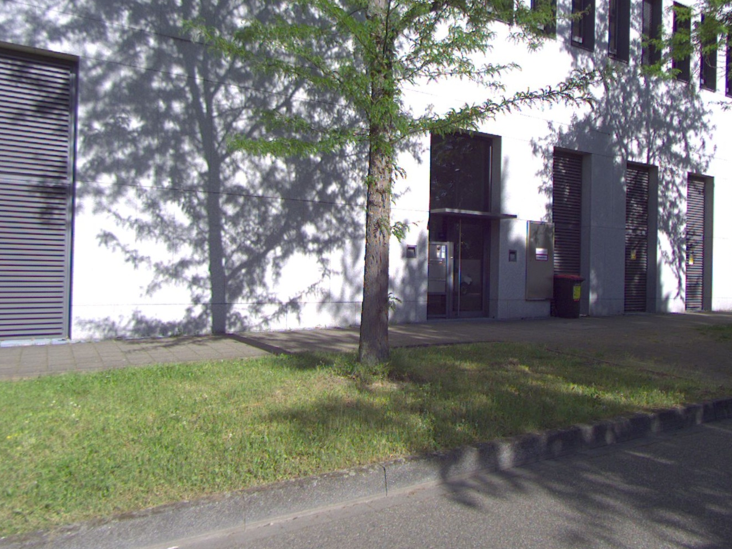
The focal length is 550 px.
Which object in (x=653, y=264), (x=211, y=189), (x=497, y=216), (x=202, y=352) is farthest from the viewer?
(x=653, y=264)

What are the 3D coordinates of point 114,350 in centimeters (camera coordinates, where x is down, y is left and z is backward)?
(99, 340, -744)

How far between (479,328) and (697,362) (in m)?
3.69

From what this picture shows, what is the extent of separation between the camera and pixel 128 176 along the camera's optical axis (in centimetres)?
897

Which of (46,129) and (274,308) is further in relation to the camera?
(274,308)

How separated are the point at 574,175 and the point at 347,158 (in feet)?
23.5

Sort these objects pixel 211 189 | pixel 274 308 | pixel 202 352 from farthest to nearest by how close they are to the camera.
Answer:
pixel 274 308 > pixel 211 189 > pixel 202 352

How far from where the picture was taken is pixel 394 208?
457 inches

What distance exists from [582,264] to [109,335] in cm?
1175

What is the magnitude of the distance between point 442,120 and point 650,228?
13.2m

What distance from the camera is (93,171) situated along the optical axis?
8.70m

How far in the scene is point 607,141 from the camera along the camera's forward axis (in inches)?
593

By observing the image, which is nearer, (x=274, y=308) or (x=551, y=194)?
(x=274, y=308)

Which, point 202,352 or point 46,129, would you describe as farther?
point 46,129

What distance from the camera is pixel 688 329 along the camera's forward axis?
37.4 feet

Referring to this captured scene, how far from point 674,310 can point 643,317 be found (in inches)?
108

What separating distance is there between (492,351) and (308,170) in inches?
193

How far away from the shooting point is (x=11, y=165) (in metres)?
8.42

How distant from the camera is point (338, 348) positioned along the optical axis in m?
8.11

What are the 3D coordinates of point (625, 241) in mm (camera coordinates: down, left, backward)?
(-927, -7617, -16021)

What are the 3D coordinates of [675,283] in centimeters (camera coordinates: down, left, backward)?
(27, -956, -1688)

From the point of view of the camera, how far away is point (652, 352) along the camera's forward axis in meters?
8.92

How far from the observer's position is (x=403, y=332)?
32.0ft
